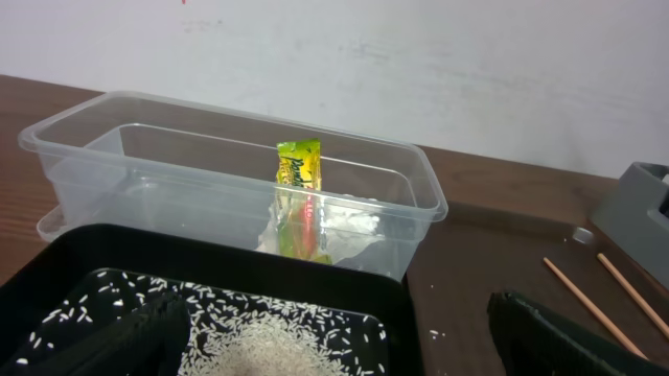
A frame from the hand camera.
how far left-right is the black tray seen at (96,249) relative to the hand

Left: 7 inches

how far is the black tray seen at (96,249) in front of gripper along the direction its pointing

6 inches

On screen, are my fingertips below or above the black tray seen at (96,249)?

Below

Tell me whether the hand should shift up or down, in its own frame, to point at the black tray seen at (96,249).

Down

